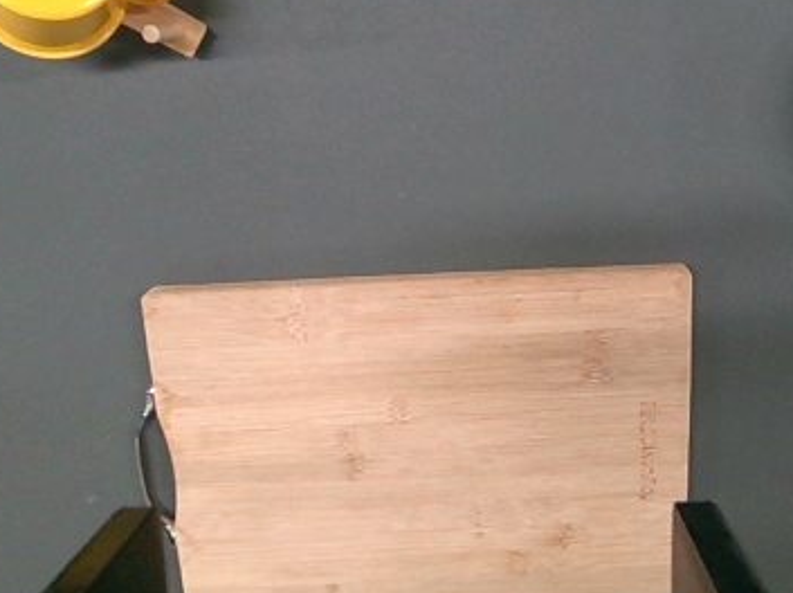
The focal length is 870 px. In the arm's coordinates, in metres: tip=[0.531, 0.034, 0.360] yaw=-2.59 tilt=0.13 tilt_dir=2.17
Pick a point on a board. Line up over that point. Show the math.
Board: at (423, 436)
Going straight down, the gripper lands at: (455, 206)
Gap right in the image ≈ -0.023 m
Gap up in the image ≈ -0.146 m
Image right, in the arm's axes = (cos(yaw), sin(yaw)) = (cos(-2.59), sin(-2.59)) = (-0.852, -0.524)
Image up, in the arm's axes = (-sin(yaw), cos(yaw)) = (0.524, -0.852)
Move = gap right × image right + gap up × image up = -0.023 × (-0.852, -0.524) + (-0.146) × (0.524, -0.852) = (-0.057, 0.136) m
New position = tip + move = (0.531, 0.034) + (-0.057, 0.136) = (0.474, 0.170) m
Distance to move = √((-0.057)² + 0.136²) = 0.147 m
Lined up before the move (within 0.02 m)? 0.147 ≥ 0.02, so no
